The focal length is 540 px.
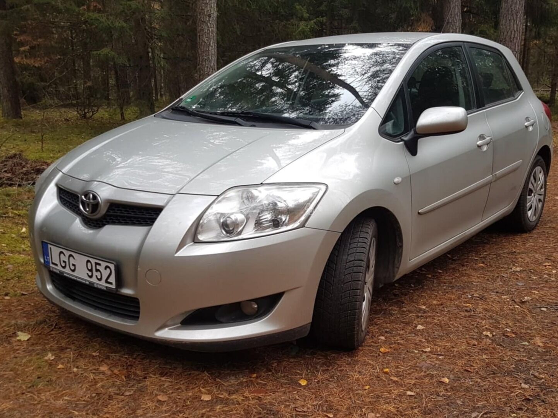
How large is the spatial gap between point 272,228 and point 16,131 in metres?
13.4

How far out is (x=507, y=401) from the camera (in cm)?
241

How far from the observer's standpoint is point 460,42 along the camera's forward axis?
13.4 feet

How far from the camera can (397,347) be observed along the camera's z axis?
292cm

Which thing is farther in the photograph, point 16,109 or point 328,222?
point 16,109

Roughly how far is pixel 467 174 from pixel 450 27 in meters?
10.9

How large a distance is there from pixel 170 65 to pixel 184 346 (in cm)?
1245

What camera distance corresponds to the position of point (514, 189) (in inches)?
178

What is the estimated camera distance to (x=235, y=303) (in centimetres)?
247

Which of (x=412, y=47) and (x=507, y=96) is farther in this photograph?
(x=507, y=96)

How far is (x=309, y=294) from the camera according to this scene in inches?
99.7

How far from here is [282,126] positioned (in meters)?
3.06

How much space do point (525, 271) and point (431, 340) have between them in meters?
1.56

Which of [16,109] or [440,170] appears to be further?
[16,109]

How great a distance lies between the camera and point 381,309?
341 centimetres

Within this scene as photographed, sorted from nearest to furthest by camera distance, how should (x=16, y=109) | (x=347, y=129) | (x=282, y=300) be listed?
(x=282, y=300) → (x=347, y=129) → (x=16, y=109)

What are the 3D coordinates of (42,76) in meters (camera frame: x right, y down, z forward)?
(-8.60, -4.85, 20.32)

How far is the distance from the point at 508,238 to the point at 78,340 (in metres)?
3.79

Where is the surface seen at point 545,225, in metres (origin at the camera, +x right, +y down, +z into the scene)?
(2.70, 0.17, 5.38)

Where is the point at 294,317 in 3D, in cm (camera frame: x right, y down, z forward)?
(7, 50, 251)

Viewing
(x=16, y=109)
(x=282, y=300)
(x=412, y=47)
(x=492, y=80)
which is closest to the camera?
(x=282, y=300)

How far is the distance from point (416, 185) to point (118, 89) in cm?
1273

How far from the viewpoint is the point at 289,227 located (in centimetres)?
242
